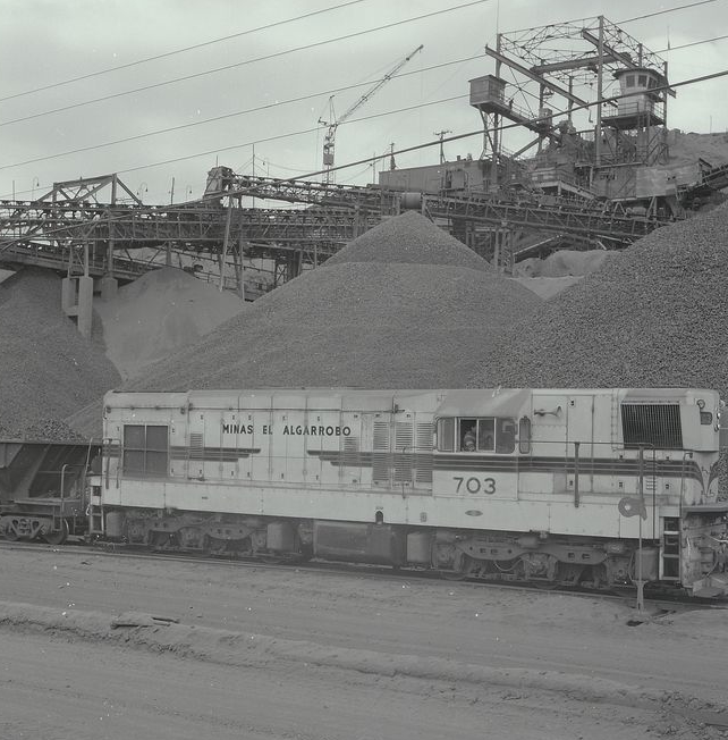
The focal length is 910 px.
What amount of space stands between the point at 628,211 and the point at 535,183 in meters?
12.4

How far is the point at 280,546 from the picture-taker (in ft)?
66.8

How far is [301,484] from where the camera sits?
66.3 feet

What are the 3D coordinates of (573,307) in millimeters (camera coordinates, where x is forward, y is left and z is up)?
(35317, -8120, 2444)

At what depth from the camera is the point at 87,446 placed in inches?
971

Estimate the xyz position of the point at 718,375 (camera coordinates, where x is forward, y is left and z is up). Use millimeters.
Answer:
(27123, -10607, -151)

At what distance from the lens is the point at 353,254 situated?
4831 cm

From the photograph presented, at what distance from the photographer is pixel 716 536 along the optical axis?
16.7 metres

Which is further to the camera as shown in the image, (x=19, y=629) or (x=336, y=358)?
(x=336, y=358)

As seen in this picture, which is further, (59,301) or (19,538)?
(59,301)

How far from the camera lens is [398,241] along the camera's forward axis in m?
47.9

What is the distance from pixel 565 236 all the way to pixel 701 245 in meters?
28.0

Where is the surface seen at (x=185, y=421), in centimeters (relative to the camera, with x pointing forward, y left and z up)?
(2194, 427, -123)

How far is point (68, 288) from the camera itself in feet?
196

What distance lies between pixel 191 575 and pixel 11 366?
3556 cm

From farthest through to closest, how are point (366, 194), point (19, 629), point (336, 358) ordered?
point (366, 194)
point (336, 358)
point (19, 629)

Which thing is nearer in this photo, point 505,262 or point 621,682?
point 621,682

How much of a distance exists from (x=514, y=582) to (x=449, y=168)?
209 ft

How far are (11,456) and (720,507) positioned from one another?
1745 centimetres

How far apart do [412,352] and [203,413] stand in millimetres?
17075

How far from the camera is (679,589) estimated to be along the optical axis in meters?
16.8

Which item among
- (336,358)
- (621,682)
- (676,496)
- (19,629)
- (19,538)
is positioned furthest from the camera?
(336,358)

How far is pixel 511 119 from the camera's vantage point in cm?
7795
